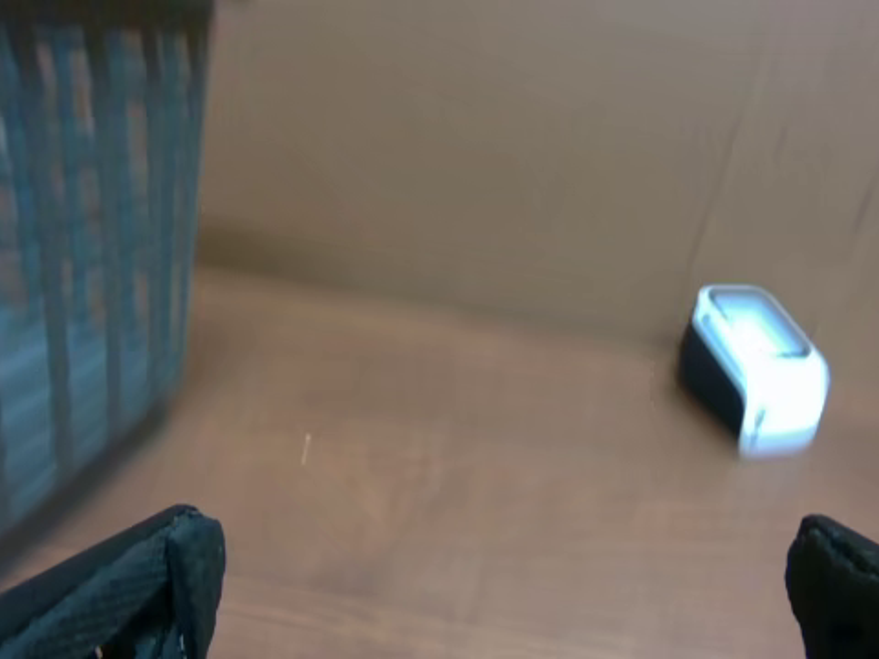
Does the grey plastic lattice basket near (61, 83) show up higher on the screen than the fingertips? yes
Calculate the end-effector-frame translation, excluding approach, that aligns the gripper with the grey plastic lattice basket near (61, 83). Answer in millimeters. left by 167, up by 58
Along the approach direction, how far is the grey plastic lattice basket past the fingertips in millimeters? 172
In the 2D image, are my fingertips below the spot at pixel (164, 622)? no
